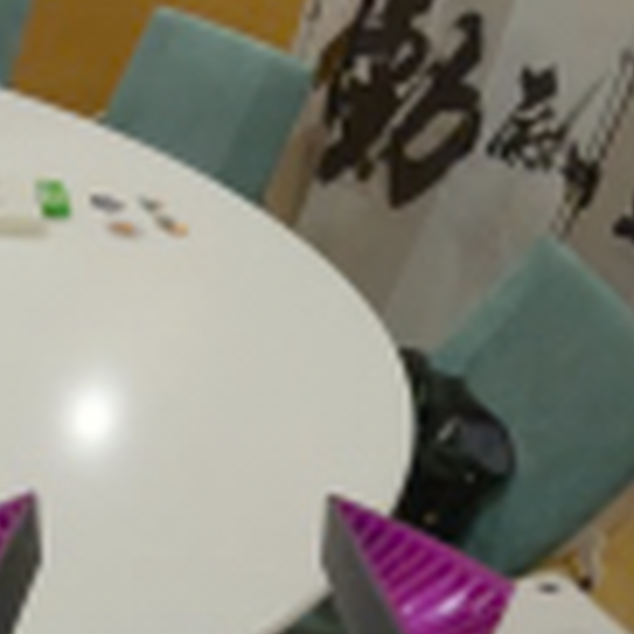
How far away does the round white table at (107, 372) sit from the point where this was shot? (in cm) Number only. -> 61.0
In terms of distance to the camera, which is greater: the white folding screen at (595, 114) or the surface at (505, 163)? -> surface at (505, 163)
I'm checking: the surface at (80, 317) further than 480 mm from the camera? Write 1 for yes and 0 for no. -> 1
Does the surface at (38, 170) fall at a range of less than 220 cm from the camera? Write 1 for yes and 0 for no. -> 1
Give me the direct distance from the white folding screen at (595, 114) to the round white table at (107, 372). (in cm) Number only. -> 135.1
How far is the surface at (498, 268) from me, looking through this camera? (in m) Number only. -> 1.688
